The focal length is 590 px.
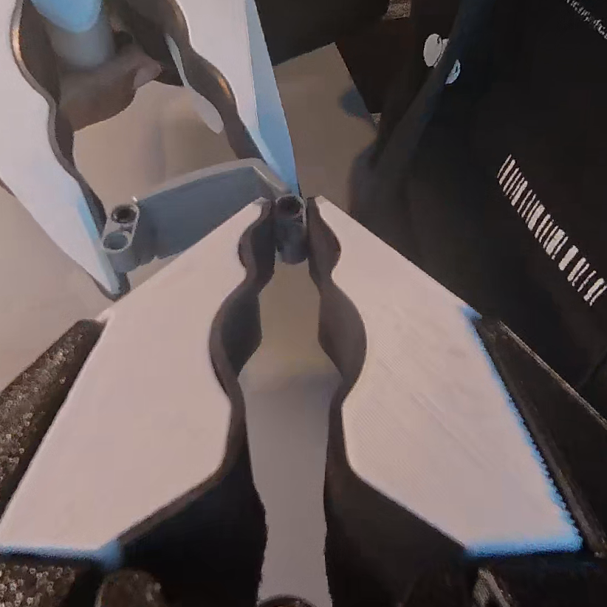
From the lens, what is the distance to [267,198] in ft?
0.485

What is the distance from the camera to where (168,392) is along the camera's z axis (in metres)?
0.083

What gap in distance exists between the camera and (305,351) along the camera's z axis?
244 millimetres

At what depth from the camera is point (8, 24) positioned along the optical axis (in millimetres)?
146

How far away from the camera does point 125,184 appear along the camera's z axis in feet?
0.924

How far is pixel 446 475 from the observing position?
0.241 ft

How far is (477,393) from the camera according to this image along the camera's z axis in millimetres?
84
